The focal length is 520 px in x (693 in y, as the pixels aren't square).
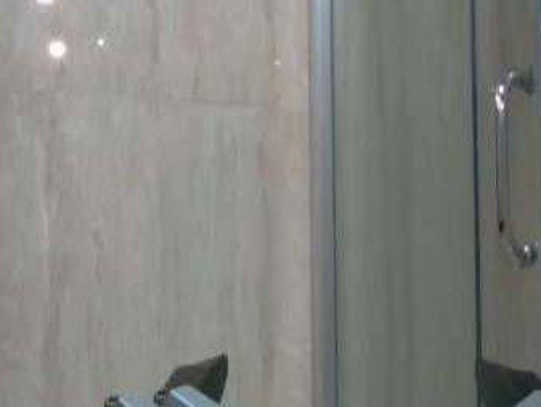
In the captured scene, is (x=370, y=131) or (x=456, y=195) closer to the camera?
(x=456, y=195)

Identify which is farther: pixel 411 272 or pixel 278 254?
pixel 278 254

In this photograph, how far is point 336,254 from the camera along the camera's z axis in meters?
0.901

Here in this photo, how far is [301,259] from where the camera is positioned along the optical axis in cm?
92.9

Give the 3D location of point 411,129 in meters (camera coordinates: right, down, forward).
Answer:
(0.202, -0.079, 0.723)

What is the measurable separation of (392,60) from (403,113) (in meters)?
0.075

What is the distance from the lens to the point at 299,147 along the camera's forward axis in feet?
3.062

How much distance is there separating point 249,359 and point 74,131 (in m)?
0.388

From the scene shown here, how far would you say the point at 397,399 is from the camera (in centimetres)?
73.5

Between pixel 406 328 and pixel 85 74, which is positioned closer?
pixel 406 328

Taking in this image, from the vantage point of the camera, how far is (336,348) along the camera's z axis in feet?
2.932

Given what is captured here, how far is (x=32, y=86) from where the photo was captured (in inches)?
31.70

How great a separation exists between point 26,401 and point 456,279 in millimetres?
619

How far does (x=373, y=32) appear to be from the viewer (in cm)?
84.5

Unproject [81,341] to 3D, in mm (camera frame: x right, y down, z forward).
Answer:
(-279, 154, 817)

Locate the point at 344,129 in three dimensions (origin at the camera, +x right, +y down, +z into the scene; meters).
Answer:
(0.131, -0.097, 0.898)

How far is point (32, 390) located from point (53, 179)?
0.230 meters

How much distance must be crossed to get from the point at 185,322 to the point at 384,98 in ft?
1.365

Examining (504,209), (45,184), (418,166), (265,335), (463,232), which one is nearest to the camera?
(504,209)

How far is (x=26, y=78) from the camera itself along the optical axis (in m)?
0.802

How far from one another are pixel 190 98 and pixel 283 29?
0.193 meters

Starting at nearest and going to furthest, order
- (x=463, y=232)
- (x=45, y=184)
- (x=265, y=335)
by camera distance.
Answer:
(x=463, y=232)
(x=45, y=184)
(x=265, y=335)

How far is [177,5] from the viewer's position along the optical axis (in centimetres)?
87.4
